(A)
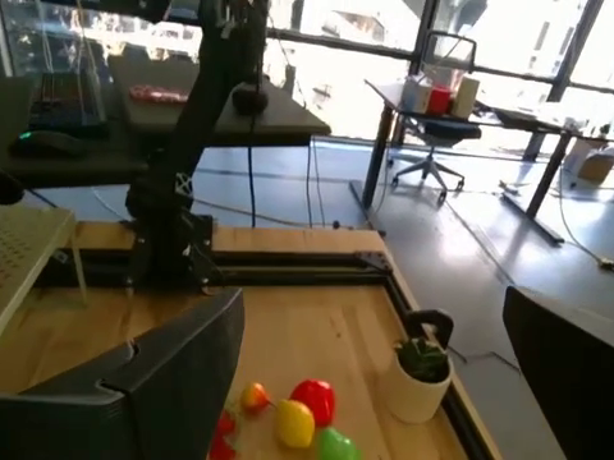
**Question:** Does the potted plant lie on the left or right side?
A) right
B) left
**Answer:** A) right

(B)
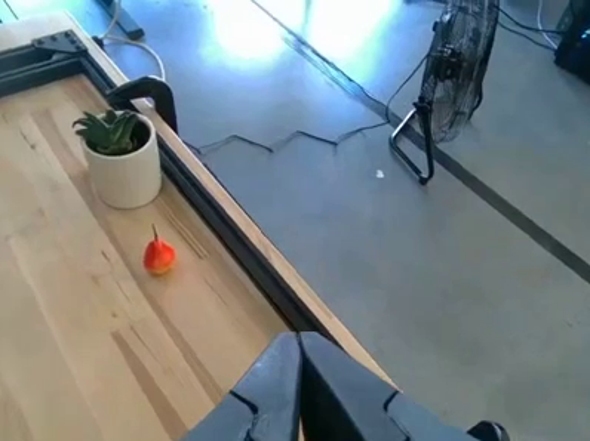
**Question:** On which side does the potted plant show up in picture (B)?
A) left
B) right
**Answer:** A) left

